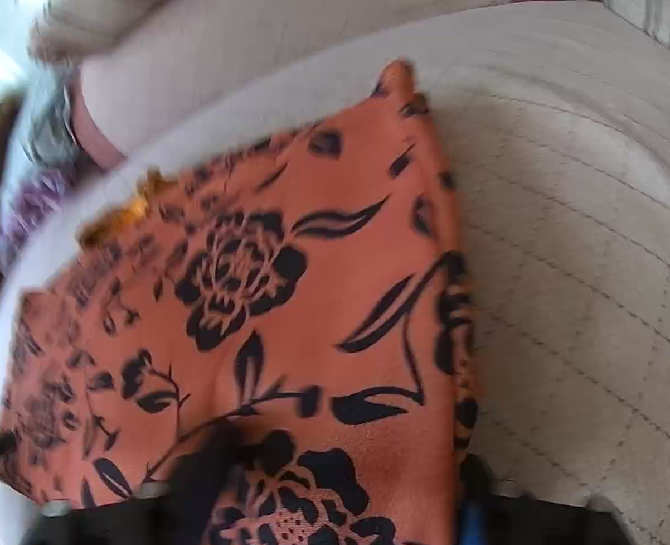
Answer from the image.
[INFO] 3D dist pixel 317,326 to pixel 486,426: 0.071 meters
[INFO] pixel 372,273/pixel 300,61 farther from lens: Pixel 300,61
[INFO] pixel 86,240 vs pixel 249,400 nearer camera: Pixel 249,400
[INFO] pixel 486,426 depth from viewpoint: 0.105 meters
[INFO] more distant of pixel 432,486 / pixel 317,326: Pixel 317,326
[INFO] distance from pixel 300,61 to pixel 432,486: 0.427 meters
